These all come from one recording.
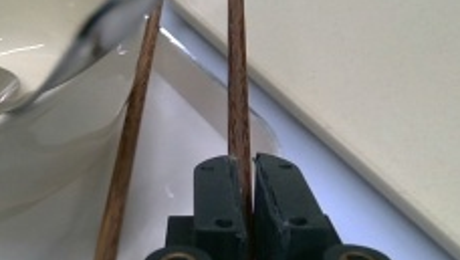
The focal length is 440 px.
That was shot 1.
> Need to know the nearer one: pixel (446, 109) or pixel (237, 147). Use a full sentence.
Looking at pixel (446, 109) and pixel (237, 147), what sits nearer the lens is pixel (237, 147).
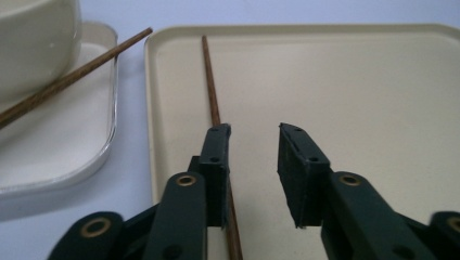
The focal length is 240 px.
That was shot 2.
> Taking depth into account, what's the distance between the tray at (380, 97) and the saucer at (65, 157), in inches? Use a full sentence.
The direct distance between the tray at (380, 97) and the saucer at (65, 157) works out to 9.4 inches.
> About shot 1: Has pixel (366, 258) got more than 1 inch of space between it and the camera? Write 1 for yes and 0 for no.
1
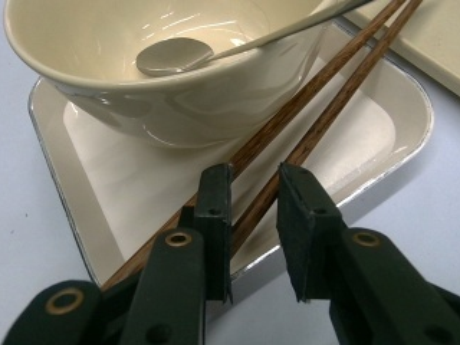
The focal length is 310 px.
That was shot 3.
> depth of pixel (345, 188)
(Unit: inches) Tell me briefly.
The range from the camera to pixel (345, 188) is 5.0 inches.
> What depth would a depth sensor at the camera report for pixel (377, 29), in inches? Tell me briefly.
The camera sees pixel (377, 29) at a depth of 6.3 inches.
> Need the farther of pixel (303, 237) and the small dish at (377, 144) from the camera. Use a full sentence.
Of pixel (303, 237) and the small dish at (377, 144), the camera is farther from the small dish at (377, 144).
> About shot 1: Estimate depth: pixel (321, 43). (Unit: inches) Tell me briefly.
Measured from the camera, pixel (321, 43) is 8.2 inches away.
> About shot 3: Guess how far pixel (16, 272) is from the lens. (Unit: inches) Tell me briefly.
The scene depth at pixel (16, 272) is 5.2 inches.
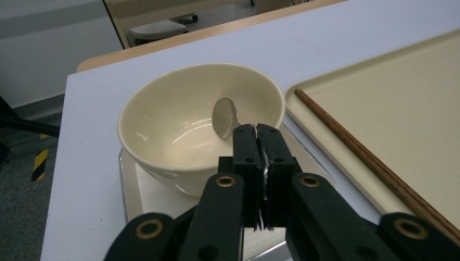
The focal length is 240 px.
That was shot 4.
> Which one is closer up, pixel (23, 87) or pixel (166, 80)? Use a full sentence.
In this photo, of pixel (23, 87) and pixel (166, 80), the one closer to the camera is pixel (166, 80).
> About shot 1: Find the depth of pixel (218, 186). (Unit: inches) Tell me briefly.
The scene depth at pixel (218, 186) is 3.6 inches.
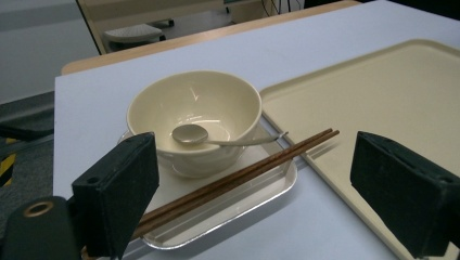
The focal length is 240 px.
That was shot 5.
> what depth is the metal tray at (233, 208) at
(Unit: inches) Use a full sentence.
Judging by eye, the metal tray at (233, 208) is 8.3 inches from the camera.
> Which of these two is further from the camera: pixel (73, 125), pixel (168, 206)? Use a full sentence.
Comparing how far pixel (73, 125) and pixel (168, 206) are from the camera, the farther is pixel (73, 125).
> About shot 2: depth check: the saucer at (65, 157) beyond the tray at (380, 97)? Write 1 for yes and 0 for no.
0
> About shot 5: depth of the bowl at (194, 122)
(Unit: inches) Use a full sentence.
The image puts the bowl at (194, 122) at a depth of 10.8 inches.
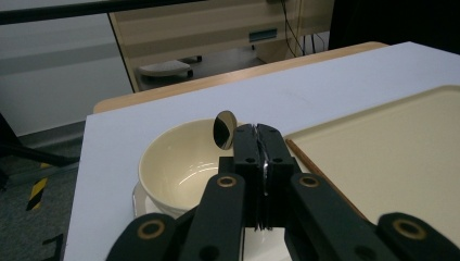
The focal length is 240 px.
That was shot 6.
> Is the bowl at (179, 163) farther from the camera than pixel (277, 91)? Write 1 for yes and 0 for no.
0
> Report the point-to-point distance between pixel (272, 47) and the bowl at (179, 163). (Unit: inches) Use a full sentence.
A string stretched from pixel (272, 47) to the bowl at (179, 163) would measure 73.1 inches.
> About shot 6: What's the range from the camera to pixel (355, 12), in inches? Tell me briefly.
Looking through the camera, pixel (355, 12) is about 52.1 inches away.
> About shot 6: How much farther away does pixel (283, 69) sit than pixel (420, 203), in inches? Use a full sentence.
The difference in camera distance, pixel (283, 69) minus pixel (420, 203), is 13.7 inches.
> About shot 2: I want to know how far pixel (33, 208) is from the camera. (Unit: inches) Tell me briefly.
Pixel (33, 208) appears at a camera distance of 4.5 inches.
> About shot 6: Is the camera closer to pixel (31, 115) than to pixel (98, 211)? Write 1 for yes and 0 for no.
0
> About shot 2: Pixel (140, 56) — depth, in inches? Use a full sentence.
Relative to the camera, pixel (140, 56) sits at a depth of 8.0 inches.
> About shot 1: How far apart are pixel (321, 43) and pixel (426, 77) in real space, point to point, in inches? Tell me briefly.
The estimated distance from pixel (426, 77) to pixel (321, 43) is 1.9 inches.
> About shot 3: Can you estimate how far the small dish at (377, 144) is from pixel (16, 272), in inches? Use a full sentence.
The segment joining pixel (16, 272) and the small dish at (377, 144) has a length of 6.6 inches.
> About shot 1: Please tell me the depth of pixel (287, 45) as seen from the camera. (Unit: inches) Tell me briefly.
From the lens, pixel (287, 45) is about 8.2 inches away.
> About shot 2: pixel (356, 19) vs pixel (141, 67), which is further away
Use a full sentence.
Of pixel (356, 19) and pixel (141, 67), the one with the larger depth is pixel (356, 19).
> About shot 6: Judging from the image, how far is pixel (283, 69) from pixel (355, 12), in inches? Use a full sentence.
The actual distance between pixel (283, 69) and pixel (355, 12) is close to 42.1 inches.
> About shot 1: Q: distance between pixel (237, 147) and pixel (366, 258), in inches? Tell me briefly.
As the crow flies, pixel (237, 147) to pixel (366, 258) is 2.0 inches.
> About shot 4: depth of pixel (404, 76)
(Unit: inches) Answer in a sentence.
The distance between the camera and pixel (404, 76) comes out to 11.3 inches.
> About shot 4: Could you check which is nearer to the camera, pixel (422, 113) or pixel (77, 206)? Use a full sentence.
For pixel (422, 113) versus pixel (77, 206), closer to the camera is pixel (77, 206).
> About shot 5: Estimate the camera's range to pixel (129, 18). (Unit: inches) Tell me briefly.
Along the camera's viewing axis, pixel (129, 18) is 50.8 inches out.
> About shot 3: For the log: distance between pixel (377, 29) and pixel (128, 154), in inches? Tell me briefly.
The straight-line distance between pixel (377, 29) and pixel (128, 154) is 5.6 inches.
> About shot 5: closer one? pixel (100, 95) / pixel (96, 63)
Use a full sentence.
Of pixel (96, 63) and pixel (100, 95), the one nearer the lens is pixel (100, 95).
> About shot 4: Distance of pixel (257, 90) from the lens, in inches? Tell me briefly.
Looking through the camera, pixel (257, 90) is about 8.0 inches away.
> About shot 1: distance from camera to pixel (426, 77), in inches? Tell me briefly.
Looking through the camera, pixel (426, 77) is about 7.7 inches away.
